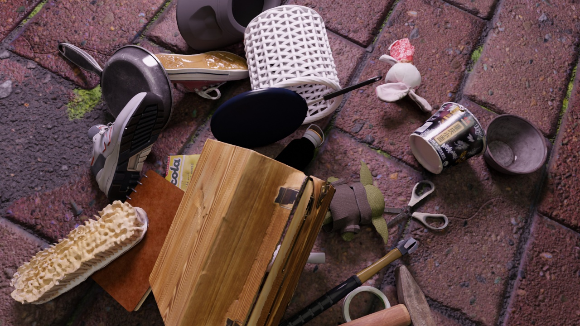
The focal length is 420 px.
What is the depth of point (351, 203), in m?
0.821
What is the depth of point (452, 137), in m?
0.857
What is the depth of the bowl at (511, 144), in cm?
94.9
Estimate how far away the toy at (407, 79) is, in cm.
98.8
